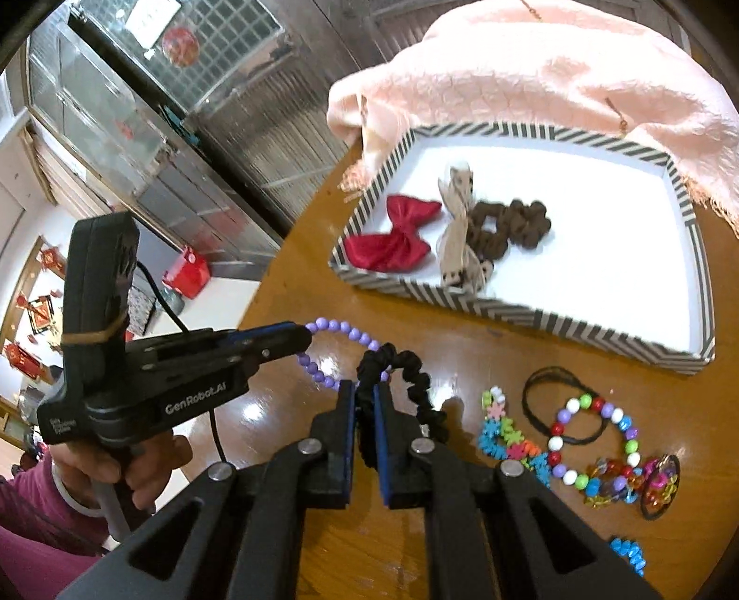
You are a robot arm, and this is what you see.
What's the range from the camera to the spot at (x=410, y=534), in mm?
147 millimeters from the camera.
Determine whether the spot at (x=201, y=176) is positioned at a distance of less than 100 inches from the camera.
Yes
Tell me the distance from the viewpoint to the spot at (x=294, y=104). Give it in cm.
72.2 centimeters.
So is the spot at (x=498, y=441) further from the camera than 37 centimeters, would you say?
No
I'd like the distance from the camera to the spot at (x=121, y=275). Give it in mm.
It's about 104 millimeters away.
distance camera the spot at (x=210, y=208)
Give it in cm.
About 140.7 centimeters from the camera.
